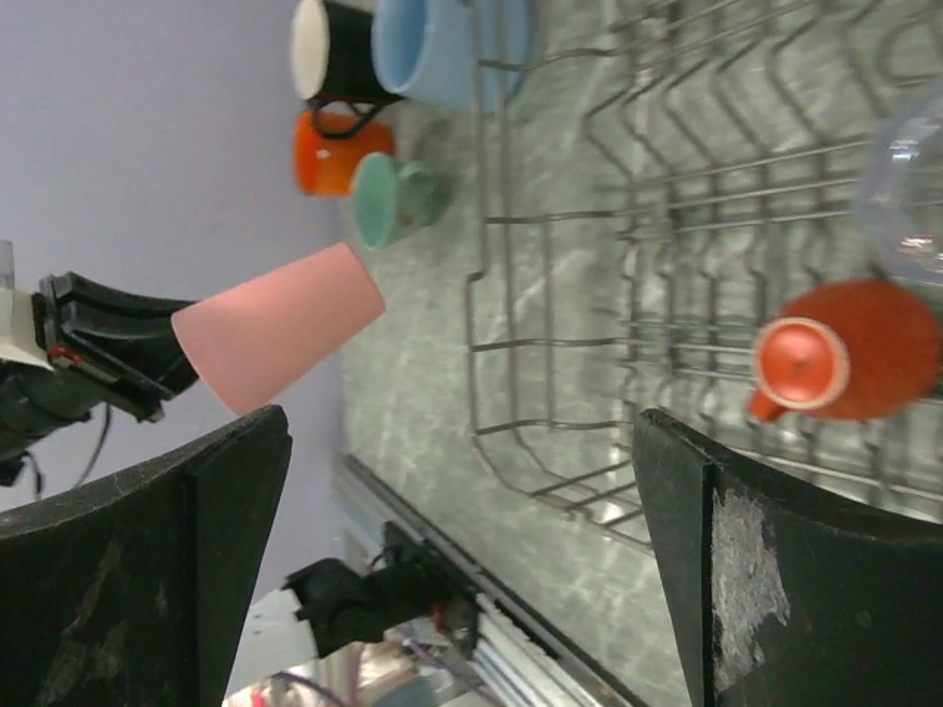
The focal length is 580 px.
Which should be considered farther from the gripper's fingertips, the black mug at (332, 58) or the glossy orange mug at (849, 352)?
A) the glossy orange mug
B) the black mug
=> B
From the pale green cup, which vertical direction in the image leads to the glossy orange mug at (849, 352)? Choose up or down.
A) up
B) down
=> B
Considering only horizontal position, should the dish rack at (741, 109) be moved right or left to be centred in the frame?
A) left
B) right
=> A
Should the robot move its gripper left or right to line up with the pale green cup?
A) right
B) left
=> B
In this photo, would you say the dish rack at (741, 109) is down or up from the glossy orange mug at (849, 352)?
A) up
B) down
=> A
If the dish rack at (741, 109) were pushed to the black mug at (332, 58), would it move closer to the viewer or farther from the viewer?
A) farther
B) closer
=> A
